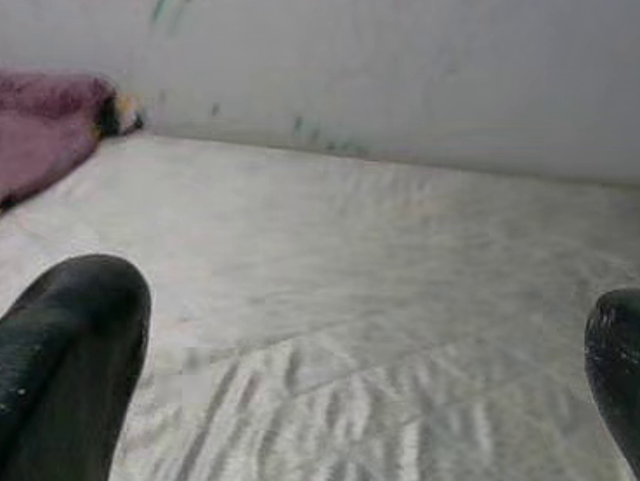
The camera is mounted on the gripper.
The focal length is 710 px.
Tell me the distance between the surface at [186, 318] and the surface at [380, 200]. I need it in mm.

Approximately 529 millimetres.

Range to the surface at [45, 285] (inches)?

Approximately 3.5 inches.

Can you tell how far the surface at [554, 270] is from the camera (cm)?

Approximately 107.6 centimetres.

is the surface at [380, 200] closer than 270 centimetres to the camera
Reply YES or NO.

YES.

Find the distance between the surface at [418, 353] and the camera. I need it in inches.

Approximately 32.9 inches.

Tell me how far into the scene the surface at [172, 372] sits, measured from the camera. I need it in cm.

Approximately 76.7 centimetres.

